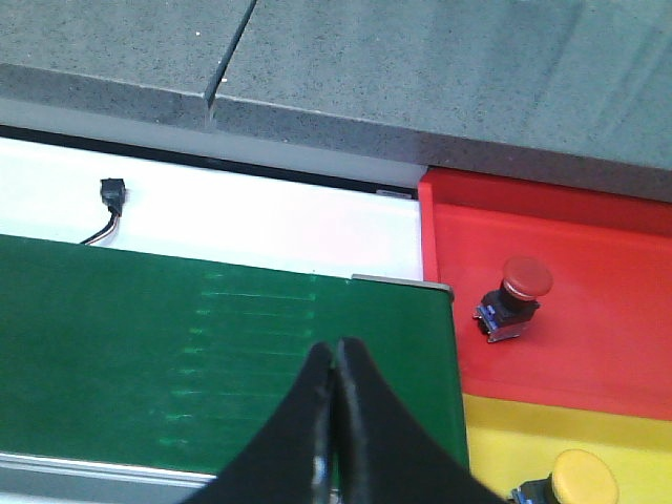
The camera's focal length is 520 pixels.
**which way to nudge the arm for the red button at pixel <528, 278>, left or right
A) left B) right**
B) right

**End effector frame, image vertical: up or down toward the yellow tray at pixel <517, 438>?
A) up B) down**
B) down

**In which direction and by how much should the end effector translate sideways to align with the yellow button at pixel <582, 478>?
A) 0.140 metres left B) 0.140 metres right**
B) 0.140 metres right

**What is the forward (approach-axis) distance from the jaw tips to the yellow tray at pixel <517, 438>?
A) 0.151 metres B) 0.216 metres C) 0.106 metres**
B) 0.216 metres

**In this image, how far are the gripper's fingertips from the red tray at pixel <593, 351>?
A) 0.408 metres B) 0.690 metres**
A) 0.408 metres

